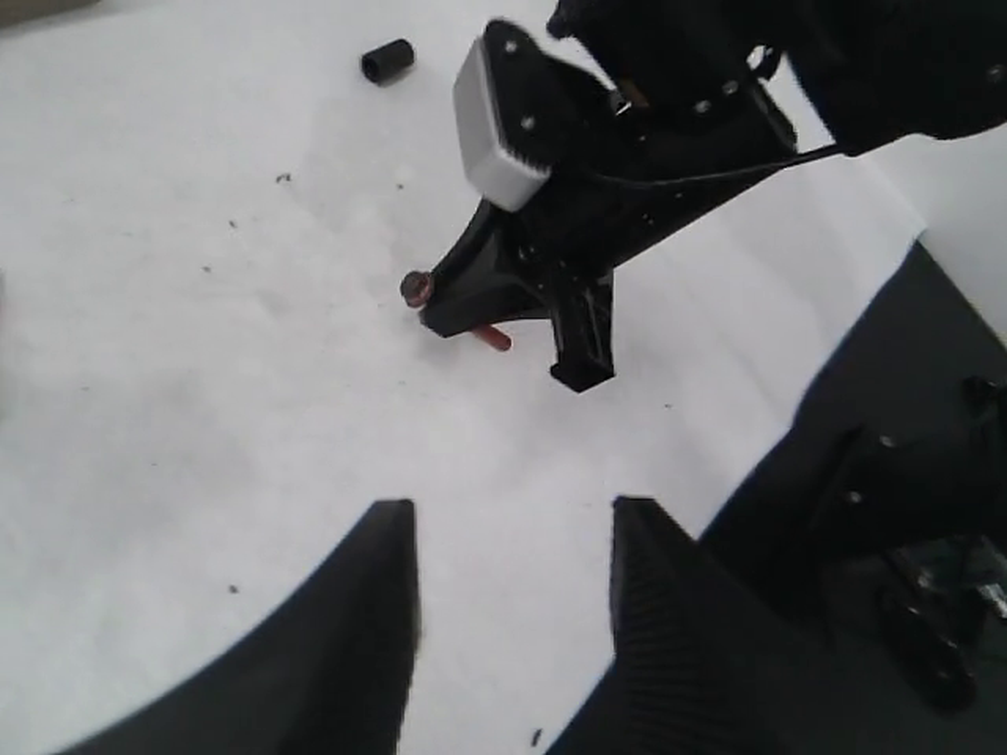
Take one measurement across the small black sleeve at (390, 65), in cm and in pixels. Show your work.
Actual span ≈ 2.5 cm
Edges: (380, 46), (397, 79)
Apparent span = √((397 - 380)² + (79 - 46)²) = 37 px
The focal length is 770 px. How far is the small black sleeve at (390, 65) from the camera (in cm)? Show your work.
Distance from the camera = focal length × actual span / apparent span = 770 × 2.5 / 37 = 52.0 cm
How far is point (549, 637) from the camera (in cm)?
38.8
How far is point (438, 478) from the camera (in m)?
0.395
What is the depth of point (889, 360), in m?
0.651
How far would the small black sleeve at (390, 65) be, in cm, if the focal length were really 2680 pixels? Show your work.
Distance from the camera = focal length × actual span / apparent span = 2680 × 2.5 / 37 = 181.1 cm
